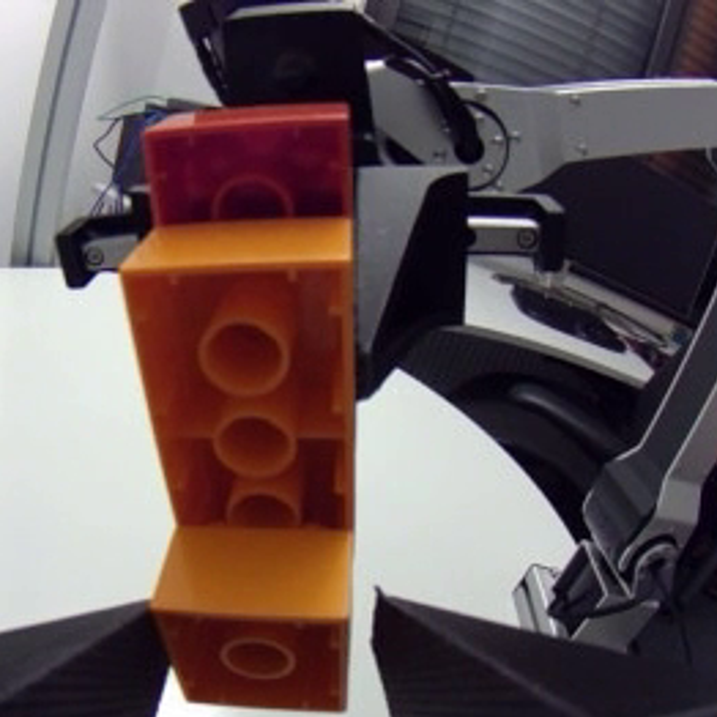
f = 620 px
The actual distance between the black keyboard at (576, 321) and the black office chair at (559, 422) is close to 0.64 metres.
